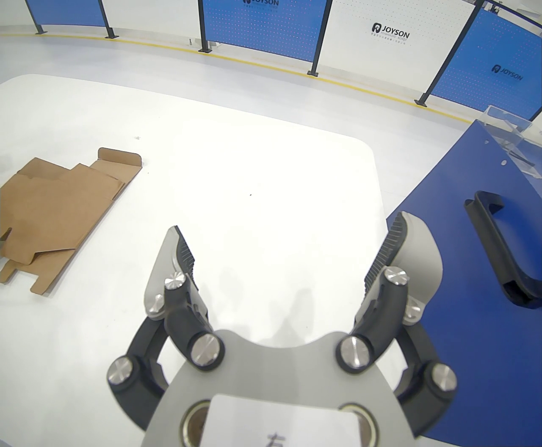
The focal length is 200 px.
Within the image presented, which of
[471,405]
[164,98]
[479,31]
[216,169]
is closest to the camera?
[471,405]

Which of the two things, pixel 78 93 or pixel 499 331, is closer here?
pixel 499 331

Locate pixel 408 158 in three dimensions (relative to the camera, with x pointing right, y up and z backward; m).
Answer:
(1.173, 0.494, -1.827)

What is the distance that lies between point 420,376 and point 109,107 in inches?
24.72

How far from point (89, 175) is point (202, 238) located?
0.712 feet

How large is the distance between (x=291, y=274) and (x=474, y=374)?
0.690 feet

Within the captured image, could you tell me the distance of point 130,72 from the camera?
6.651 feet

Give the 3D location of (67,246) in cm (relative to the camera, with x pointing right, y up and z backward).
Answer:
(-26.6, -4.2, -22.9)

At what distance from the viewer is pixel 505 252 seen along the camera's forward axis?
0.627 feet

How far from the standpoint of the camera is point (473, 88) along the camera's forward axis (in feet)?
7.70

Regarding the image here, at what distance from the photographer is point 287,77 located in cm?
248.4

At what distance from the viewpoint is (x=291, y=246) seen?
0.938ft

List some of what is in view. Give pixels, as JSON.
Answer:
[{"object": "carton", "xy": [54, 203]}, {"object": "black handle", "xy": [499, 249]}]

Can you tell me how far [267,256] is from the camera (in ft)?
0.89

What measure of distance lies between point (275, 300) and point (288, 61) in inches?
122.63

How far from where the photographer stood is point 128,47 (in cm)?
243.3

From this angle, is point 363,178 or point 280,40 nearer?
point 363,178

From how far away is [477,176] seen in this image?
10.97 inches
